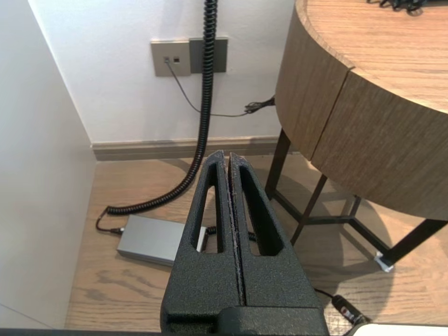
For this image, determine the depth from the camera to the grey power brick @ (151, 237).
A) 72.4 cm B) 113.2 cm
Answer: A) 72.4 cm
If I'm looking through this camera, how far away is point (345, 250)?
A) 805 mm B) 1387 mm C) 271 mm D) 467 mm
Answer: A) 805 mm
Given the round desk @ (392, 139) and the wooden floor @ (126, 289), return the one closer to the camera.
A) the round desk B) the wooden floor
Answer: A) the round desk
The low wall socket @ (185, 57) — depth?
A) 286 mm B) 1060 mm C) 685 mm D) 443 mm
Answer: C) 685 mm
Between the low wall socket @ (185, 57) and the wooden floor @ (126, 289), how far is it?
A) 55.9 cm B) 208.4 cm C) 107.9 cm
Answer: A) 55.9 cm
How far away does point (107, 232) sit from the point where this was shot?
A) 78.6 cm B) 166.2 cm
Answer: A) 78.6 cm
